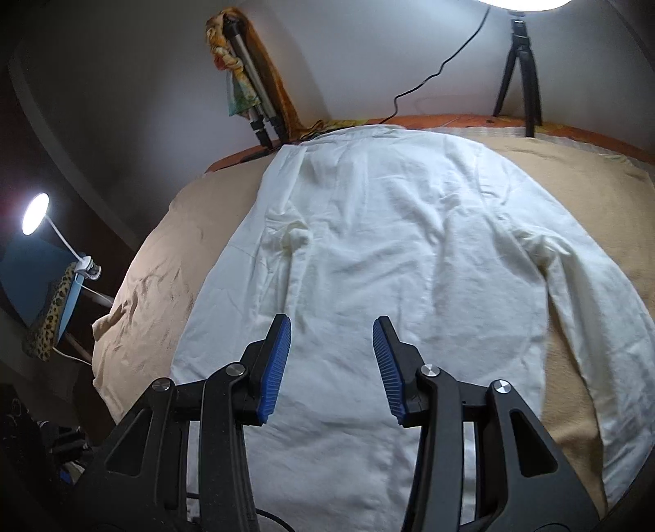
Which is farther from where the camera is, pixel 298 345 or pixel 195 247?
pixel 195 247

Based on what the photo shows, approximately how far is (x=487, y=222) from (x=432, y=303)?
86 mm

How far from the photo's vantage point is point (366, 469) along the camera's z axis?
0.390ft

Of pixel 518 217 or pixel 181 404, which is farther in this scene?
pixel 518 217

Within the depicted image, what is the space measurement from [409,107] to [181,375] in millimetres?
548

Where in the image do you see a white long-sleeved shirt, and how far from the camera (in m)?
(392, 262), 0.215 m

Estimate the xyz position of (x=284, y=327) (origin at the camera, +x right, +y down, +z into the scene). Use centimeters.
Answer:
(-2.0, 3.0, 10.7)

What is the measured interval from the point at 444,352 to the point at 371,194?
7.44 inches

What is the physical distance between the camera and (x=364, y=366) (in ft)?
0.55

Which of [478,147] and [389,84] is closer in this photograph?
[478,147]

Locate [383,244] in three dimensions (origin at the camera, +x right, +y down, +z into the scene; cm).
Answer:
(5.1, -1.3, 23.0)

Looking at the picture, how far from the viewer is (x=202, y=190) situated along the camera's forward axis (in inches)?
19.90

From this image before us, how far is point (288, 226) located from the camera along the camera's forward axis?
28.7cm

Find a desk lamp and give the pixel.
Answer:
(35,213)

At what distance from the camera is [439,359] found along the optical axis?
0.481ft

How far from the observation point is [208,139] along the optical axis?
587 millimetres

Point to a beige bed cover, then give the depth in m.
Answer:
(172,245), 0.407 m

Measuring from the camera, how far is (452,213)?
20.9 centimetres

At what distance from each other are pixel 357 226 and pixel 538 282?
0.18 meters

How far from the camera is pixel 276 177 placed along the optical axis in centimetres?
35.3
